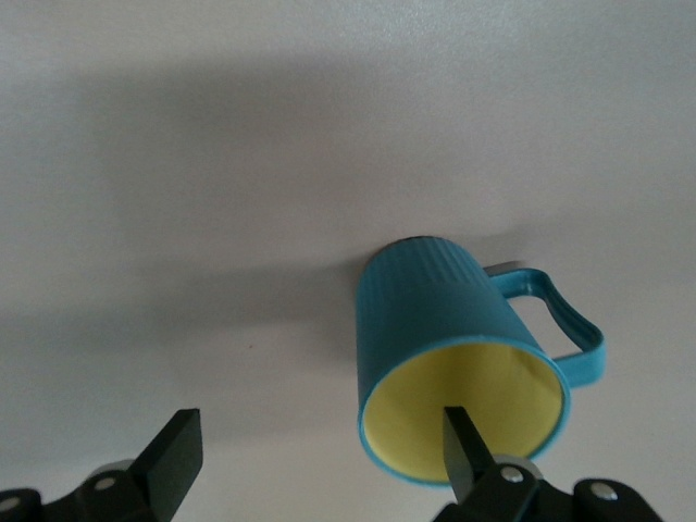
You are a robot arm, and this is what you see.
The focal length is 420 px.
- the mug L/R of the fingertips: right
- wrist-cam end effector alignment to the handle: right: 104 mm, up: 16 mm
